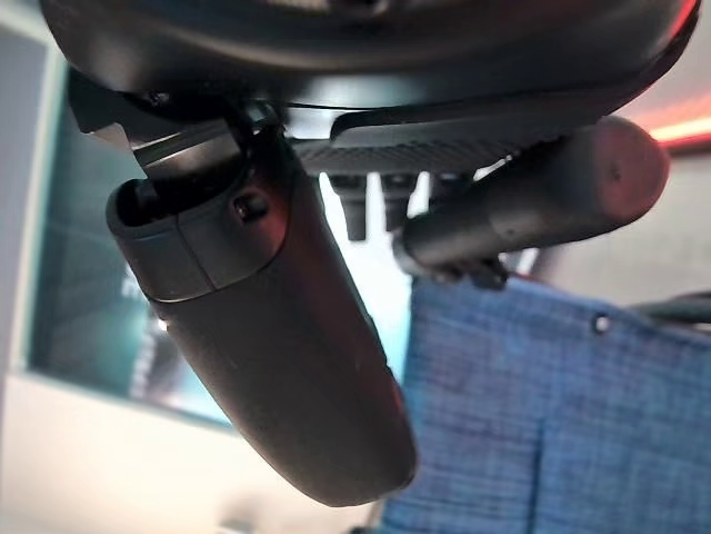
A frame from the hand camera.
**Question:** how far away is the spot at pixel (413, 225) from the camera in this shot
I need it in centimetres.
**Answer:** 21.1

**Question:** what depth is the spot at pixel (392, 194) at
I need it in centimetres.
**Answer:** 13.4

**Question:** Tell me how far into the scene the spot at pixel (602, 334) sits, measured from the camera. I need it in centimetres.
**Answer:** 27.5

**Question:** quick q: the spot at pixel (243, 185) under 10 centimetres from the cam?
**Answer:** yep

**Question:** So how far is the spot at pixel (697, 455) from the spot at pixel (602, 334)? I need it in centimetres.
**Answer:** 12.4

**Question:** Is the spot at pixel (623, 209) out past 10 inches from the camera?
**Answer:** nope

